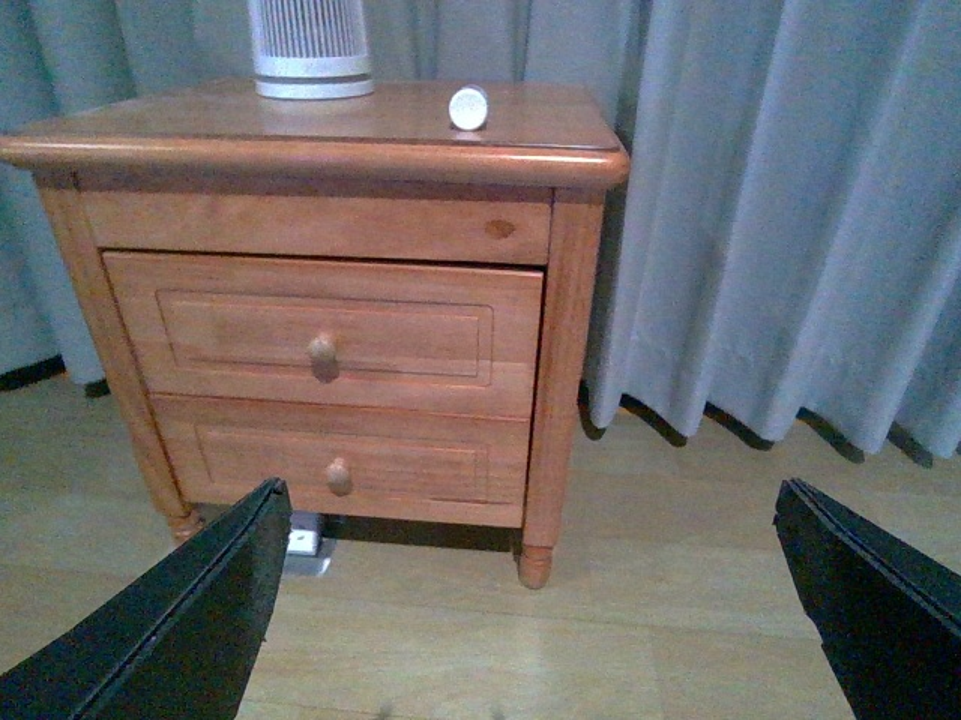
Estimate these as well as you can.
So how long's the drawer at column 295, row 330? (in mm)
378 millimetres
